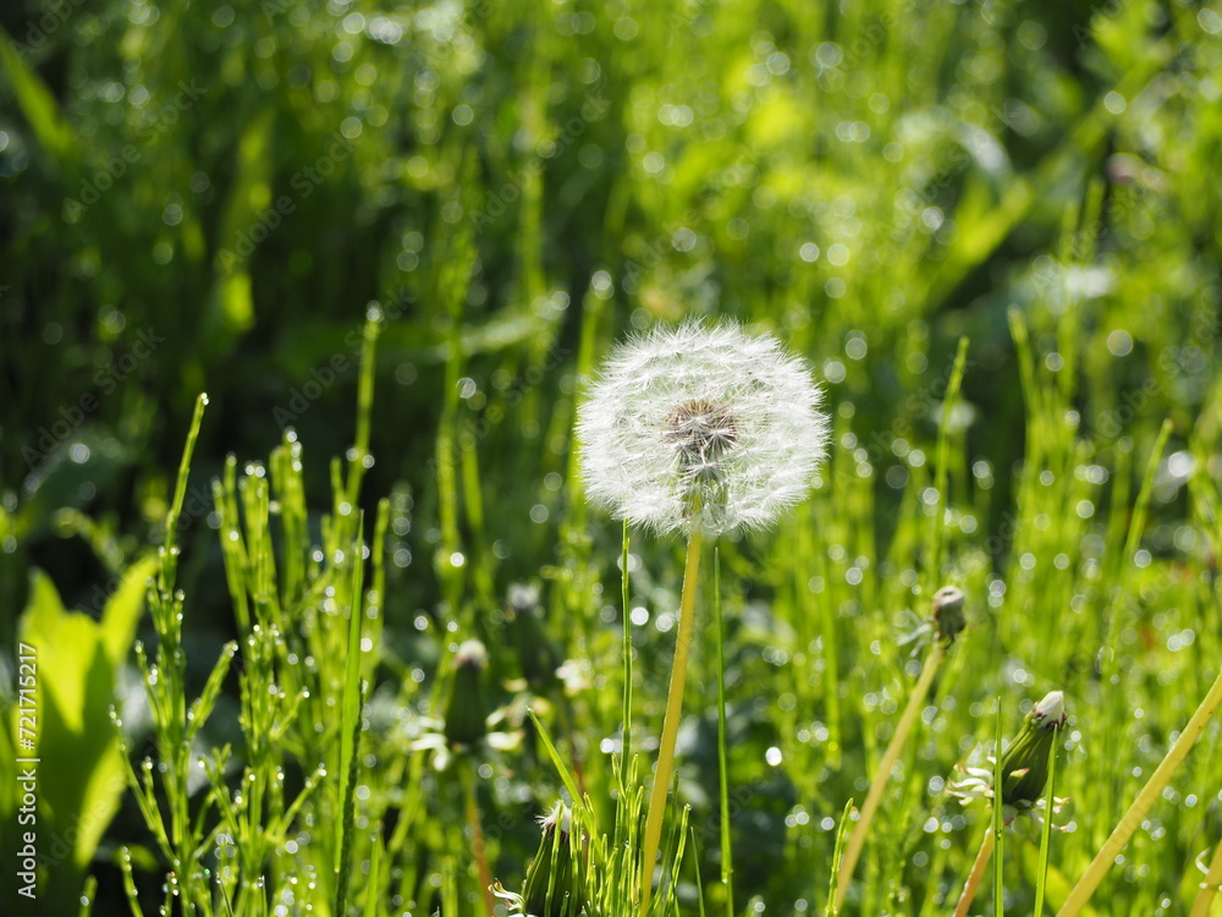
[INFO] the dandelion seed aperture needed: 4 cm.
[INFO] the unopened bud near x=1031, y=752 real-world length: 2 cm.
[INFO] distance from the dandelion seed near x=702, y=432 to the unopened bud near x=1031, y=752: 8 cm.
